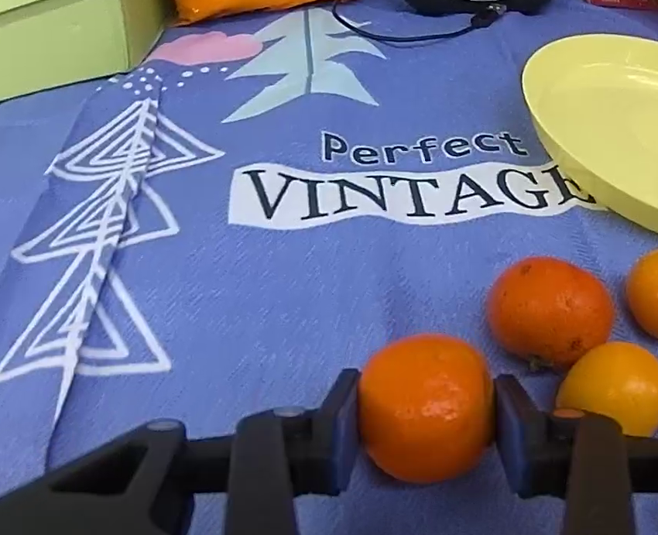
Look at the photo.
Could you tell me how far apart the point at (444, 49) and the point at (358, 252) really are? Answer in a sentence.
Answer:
The point at (444, 49) and the point at (358, 252) sit about 19.0 cm from each other.
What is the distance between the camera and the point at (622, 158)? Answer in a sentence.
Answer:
The distance from the camera to the point at (622, 158) is 25.3 cm.
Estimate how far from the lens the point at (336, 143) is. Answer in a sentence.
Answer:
Along the camera's viewing axis, the point at (336, 143) is 27.7 cm out.
